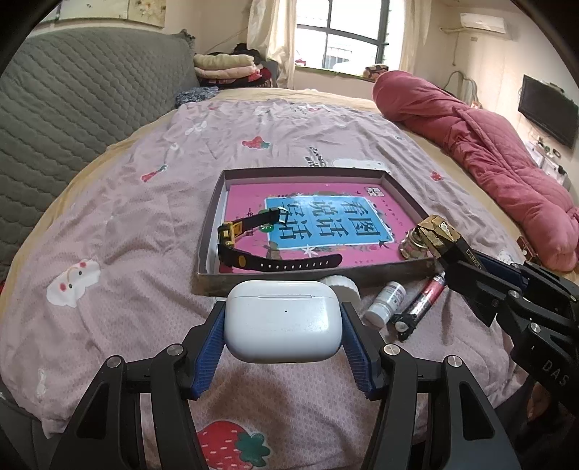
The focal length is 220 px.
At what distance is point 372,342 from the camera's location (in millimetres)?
82

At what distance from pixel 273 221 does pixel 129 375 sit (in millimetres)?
250

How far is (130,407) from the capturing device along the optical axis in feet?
0.16

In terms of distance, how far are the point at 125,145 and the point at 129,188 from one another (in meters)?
0.35

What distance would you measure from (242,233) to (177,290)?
0.347 ft

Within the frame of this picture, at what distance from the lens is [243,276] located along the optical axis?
0.646 ft

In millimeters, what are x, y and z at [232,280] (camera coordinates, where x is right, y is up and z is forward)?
(-49, -30, 200)

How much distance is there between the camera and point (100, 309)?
17.6 cm

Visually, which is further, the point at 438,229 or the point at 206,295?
the point at 206,295

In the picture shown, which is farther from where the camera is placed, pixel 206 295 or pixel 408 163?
pixel 408 163

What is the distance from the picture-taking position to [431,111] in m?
0.71

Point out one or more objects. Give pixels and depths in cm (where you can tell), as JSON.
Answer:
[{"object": "small white bottle", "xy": [385, 302], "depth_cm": 20.6}, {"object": "pink book", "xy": [308, 224], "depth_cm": 29.6}, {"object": "white round lid", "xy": [342, 284], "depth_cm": 19.4}, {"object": "rolled red quilt", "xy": [489, 152]}, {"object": "shallow cardboard tray", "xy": [325, 236], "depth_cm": 28.0}, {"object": "white earbud case", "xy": [283, 320], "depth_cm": 9.8}]

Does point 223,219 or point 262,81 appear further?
point 262,81

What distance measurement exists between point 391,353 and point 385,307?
0.478 feet

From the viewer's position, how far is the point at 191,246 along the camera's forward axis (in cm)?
26.1

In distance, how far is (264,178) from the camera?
14.56 inches

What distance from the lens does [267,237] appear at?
0.909 feet

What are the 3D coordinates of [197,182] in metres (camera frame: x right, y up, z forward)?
(-0.156, 0.116, 0.362)
